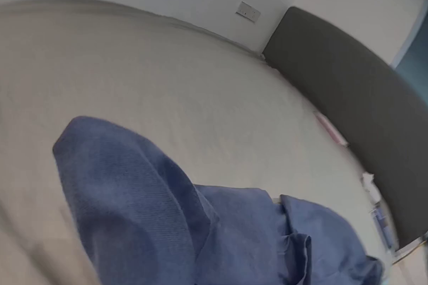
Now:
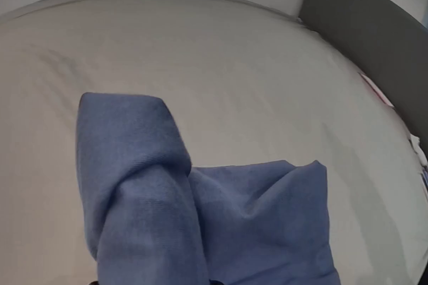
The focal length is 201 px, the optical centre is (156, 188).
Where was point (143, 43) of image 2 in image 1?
[69, 71]
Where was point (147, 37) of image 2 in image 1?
[77, 64]
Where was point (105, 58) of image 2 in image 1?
[22, 86]
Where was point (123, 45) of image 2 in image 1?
[48, 71]
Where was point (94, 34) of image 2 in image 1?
[29, 55]
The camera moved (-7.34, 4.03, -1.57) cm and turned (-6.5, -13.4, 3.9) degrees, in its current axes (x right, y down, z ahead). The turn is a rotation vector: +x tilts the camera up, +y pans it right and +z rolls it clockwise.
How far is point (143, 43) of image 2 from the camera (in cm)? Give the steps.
In image 1: (69, 71)
Lens distortion: too large to triangulate
Depth by eye ≈ 31.1 cm
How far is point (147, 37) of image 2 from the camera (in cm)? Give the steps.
In image 1: (77, 64)
Lens distortion: too large to triangulate
Depth by eye ≈ 32.8 cm
